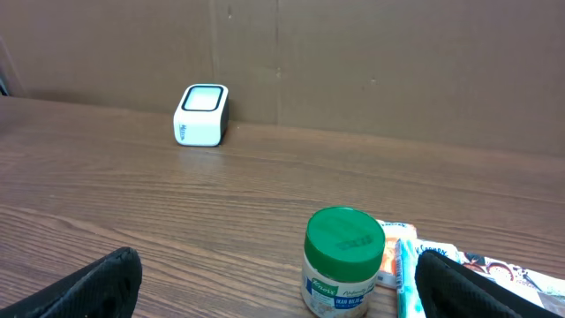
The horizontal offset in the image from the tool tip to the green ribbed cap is 0.05 m right.
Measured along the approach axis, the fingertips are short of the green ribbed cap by 0.11 m.
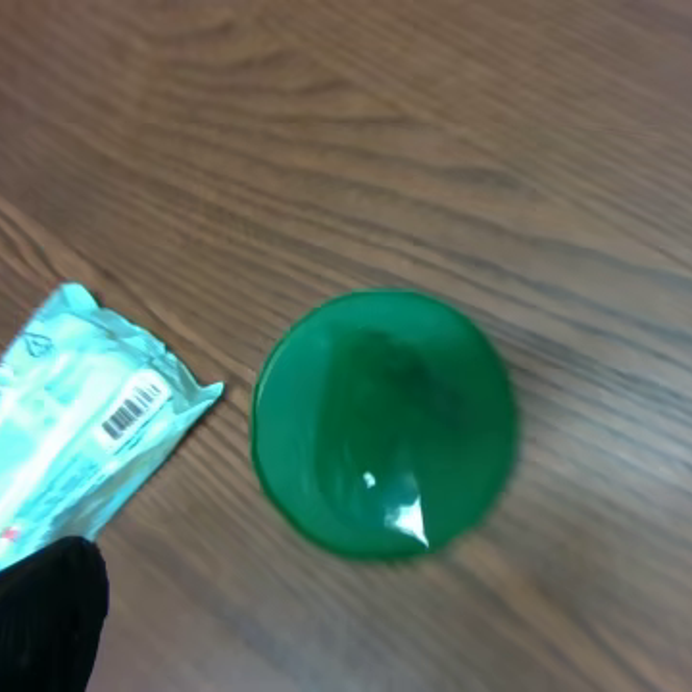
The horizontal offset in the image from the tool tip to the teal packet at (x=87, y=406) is 0.12 m left.
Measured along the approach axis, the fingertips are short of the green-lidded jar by 0.05 m.
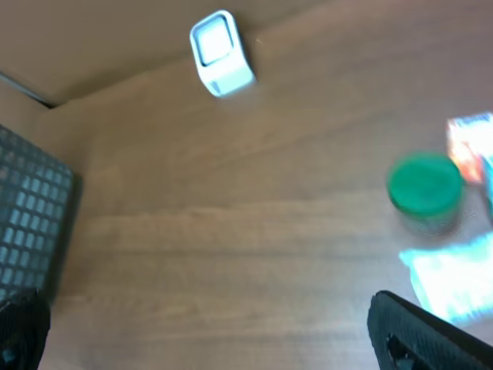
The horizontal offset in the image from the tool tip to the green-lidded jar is 0.21 m right.
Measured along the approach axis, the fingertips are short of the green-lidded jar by 0.23 m.
